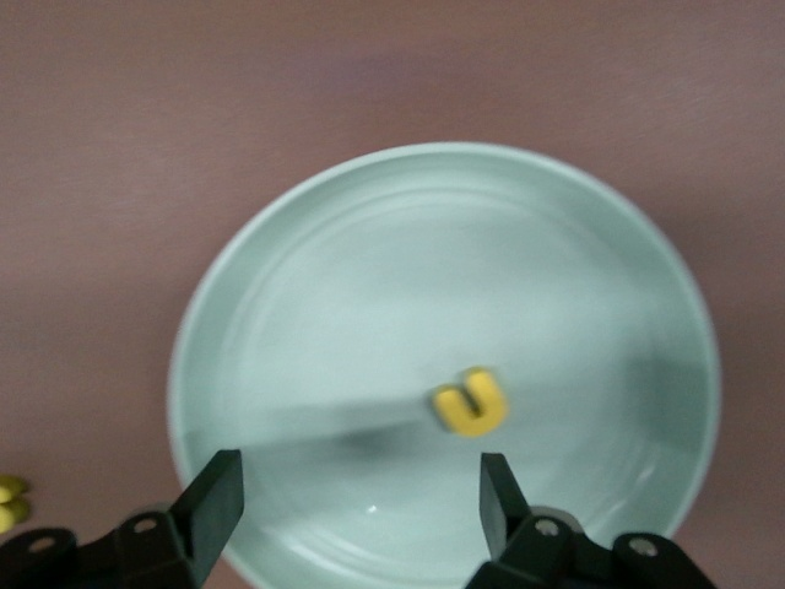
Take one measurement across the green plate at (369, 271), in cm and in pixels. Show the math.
True size ~ 19.4 cm
Opposite edges: (169, 431), (703, 300)
Apparent size = sqrt((703 - 169)**2 + (431 - 300)**2) = 550 px
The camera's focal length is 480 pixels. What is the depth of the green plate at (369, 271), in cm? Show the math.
Distance = focal length * true size / apparent size = 480 * 19.4 / 550 = 16.9 cm
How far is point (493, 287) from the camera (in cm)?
18.3
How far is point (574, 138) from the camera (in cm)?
17.8
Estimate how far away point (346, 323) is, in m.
0.186
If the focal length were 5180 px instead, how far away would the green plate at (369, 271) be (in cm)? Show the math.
Distance = focal length * true size / apparent size = 5180 * 19.4 / 550 = 182.7 cm
